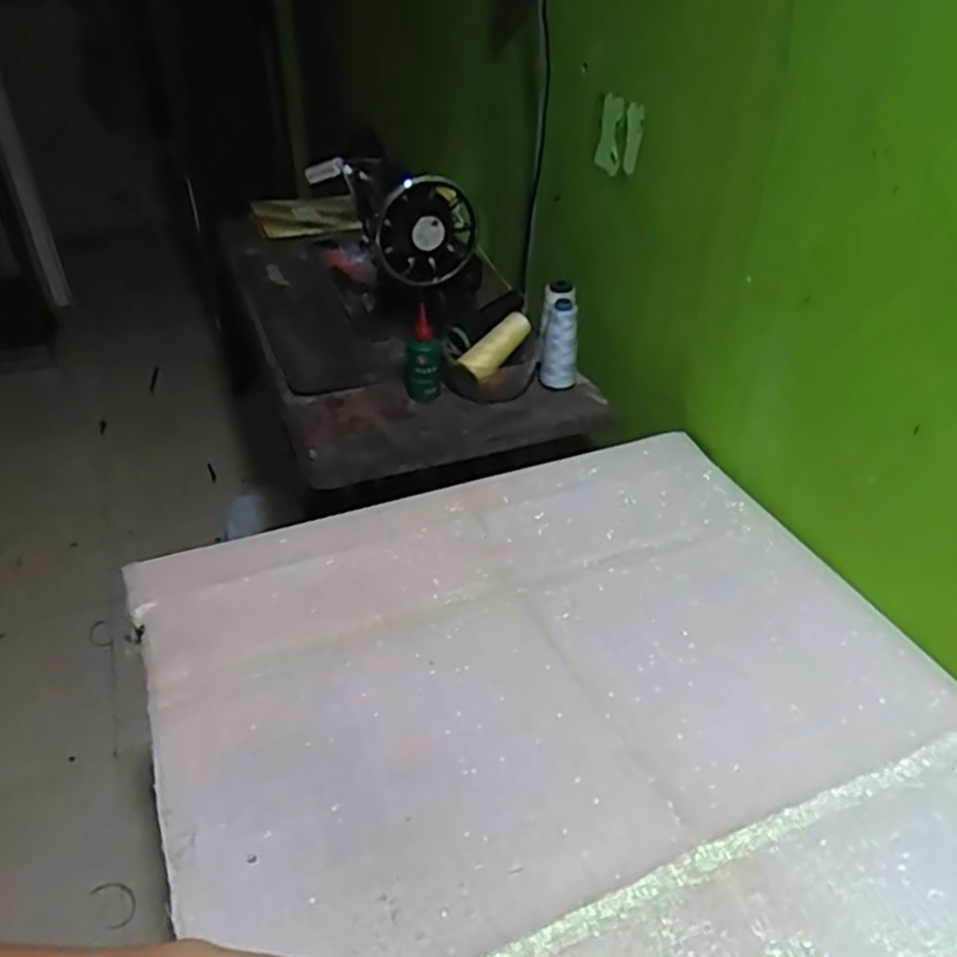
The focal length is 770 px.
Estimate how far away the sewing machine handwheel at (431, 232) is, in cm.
97.4
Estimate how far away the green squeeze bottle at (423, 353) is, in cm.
94.7
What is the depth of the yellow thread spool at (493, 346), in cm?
96.2
